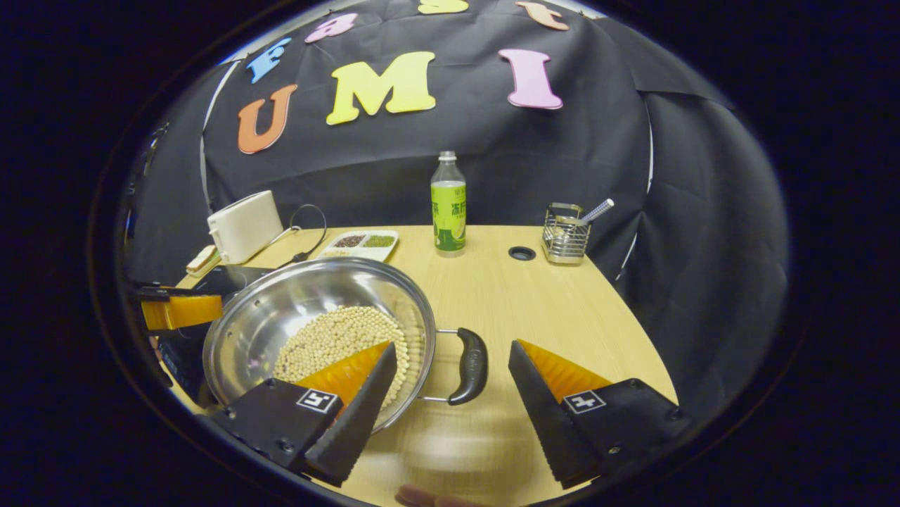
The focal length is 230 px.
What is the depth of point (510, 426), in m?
0.149
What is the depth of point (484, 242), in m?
0.490
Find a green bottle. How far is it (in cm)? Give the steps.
Position in the image: (448, 205)
Edge pixels: (431, 202), (466, 202)
Apparent size = 466 - 431 = 35 px
True size ~ 6.2 cm
Distance from the camera = focal length * true size / apparent size = 230 * 6.2 / 35 = 40.7 cm
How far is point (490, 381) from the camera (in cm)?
20.1
